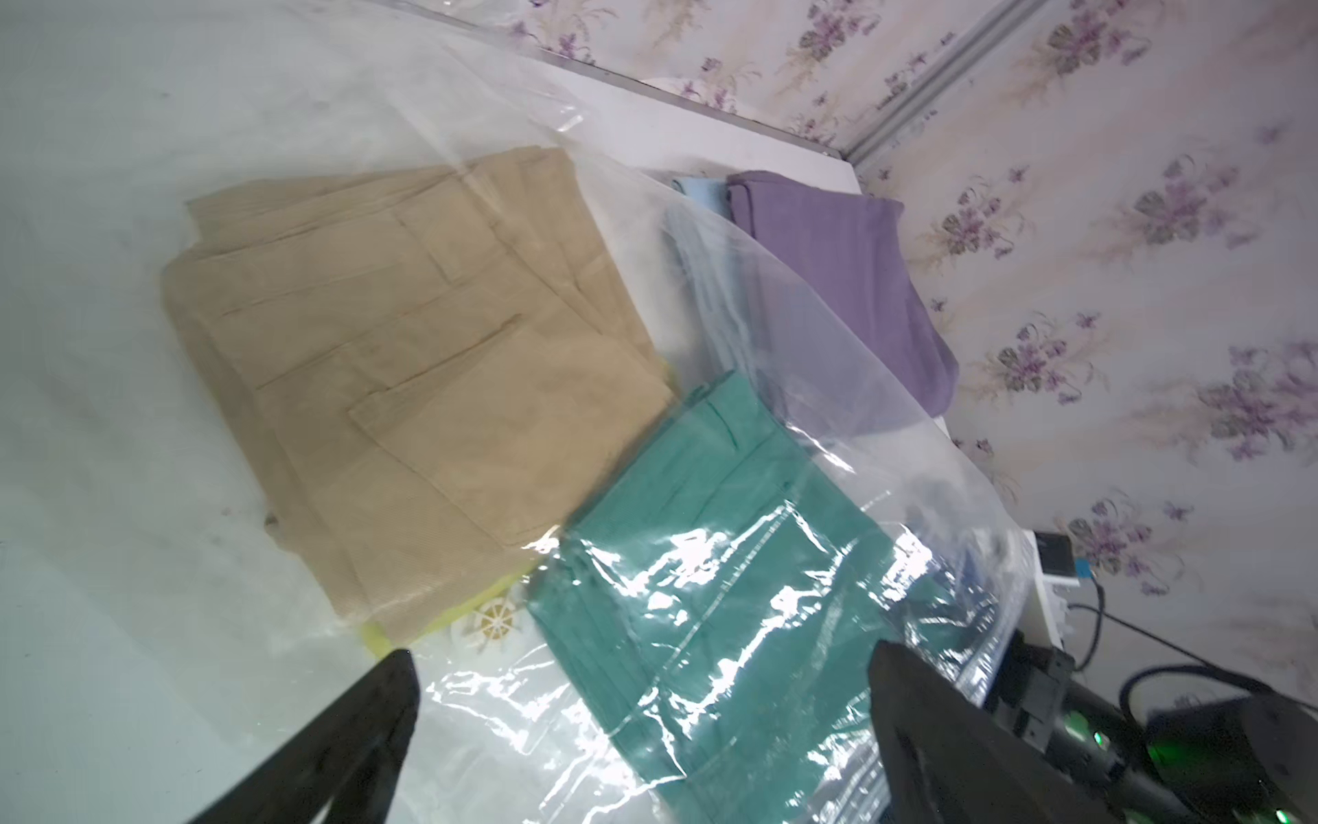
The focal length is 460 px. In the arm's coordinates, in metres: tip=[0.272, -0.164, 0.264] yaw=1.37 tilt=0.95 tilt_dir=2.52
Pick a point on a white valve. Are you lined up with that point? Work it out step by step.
White valve: at (496, 621)
Spot straight below the gripper: (460, 620)
Gap right in the picture ≈ 0.023 m
Gap up in the picture ≈ -0.001 m
Picture right, in the arm's axes = (cos(yaw), sin(yaw)) = (cos(1.37), sin(1.37)) = (0.199, 0.980)
Picture up, in the arm's axes = (-sin(yaw), cos(yaw)) = (-0.980, 0.199)
Move = gap right × picture right + gap up × picture up = 0.023 × (0.199, 0.980) + (-0.001) × (-0.980, 0.199) = (0.006, 0.022) m
Goal = tip + move = (0.272, -0.164) + (0.006, 0.022) = (0.278, -0.142) m
Length of the move = √(0.006² + 0.022²) = 0.023 m
Lined up (within 0.02 m)? 0.023 ≥ 0.02, so no
